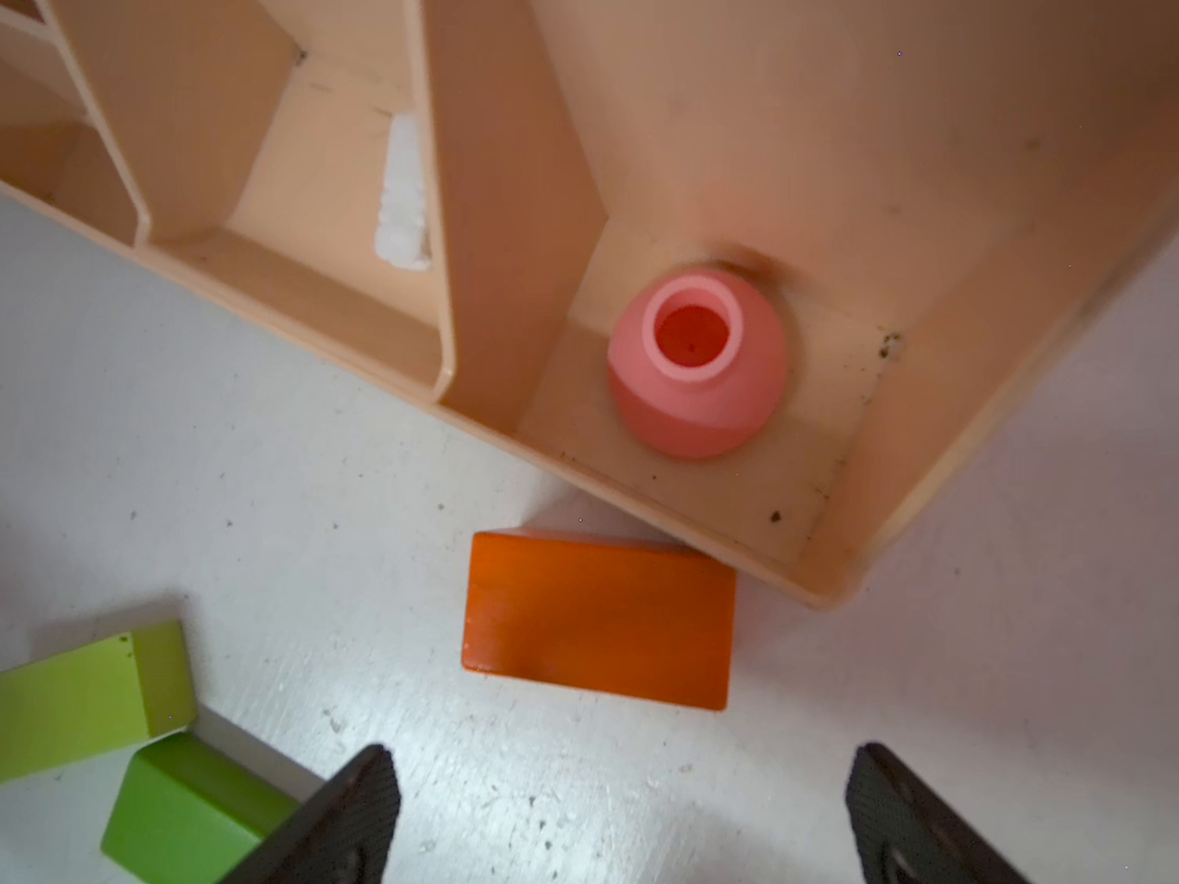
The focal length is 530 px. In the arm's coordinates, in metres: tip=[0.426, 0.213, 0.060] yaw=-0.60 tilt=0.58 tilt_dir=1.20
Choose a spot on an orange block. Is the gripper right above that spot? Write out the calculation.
Orange block: at (600, 616)
Going straight down, the gripper lands at: (660, 692)
Offset right in the picture ≈ -0.011 m
Offset up in the picture ≈ 0.023 m
Picture right, in the arm's axes = (cos(yaw), sin(yaw)) = (cos(-0.60), sin(-0.60)) = (0.825, -0.565)
Picture up, in the arm's axes = (-sin(yaw), cos(yaw)) = (0.565, 0.825)
Move = offset right * picture right + offset up * picture up = -0.011 * (0.825, -0.565) + 0.023 * (0.565, 0.825) = (0.004, 0.025) m
Goal = tip + move = (0.426, 0.213) + (0.004, 0.025) = (0.430, 0.238) m
Length of the move = sqrt(0.004^2 + 0.025^2) = 0.025 m
Lined up (within 0.02 m)? 0.025 >= 0.02, so no
